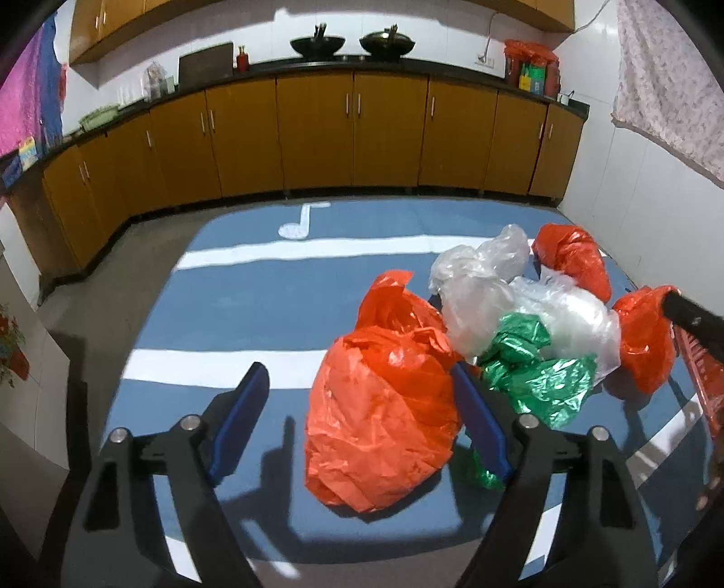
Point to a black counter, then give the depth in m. (343, 63), 0.973m
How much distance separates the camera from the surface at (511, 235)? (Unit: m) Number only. 0.203
